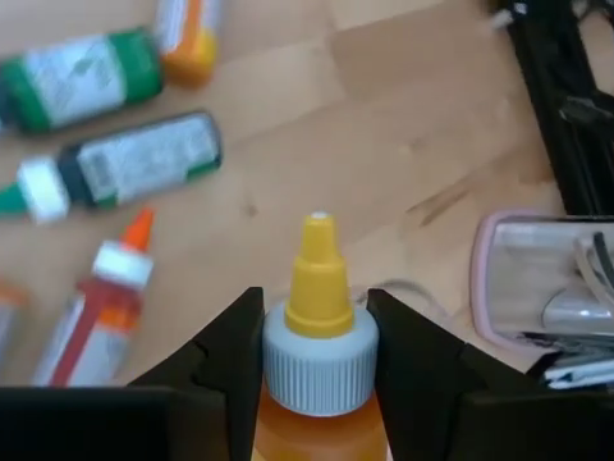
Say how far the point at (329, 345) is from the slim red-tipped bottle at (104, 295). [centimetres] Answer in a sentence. distance from the point at (329, 345) to the slim red-tipped bottle at (104, 295) is roughly 14.8 cm
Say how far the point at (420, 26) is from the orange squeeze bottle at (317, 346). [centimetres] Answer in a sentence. distance from the point at (420, 26) to the orange squeeze bottle at (317, 346) is roughly 34.1 cm
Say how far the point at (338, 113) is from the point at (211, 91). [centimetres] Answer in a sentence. distance from the point at (338, 113) to the point at (211, 91) is roughly 9.5 cm
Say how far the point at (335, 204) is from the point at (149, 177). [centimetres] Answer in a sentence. distance from the point at (335, 204) to the point at (149, 177) is roughly 13.7 cm
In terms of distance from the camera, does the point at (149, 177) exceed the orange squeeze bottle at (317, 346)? yes
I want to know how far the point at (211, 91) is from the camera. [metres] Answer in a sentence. The depth of the point at (211, 91) is 0.255 m.
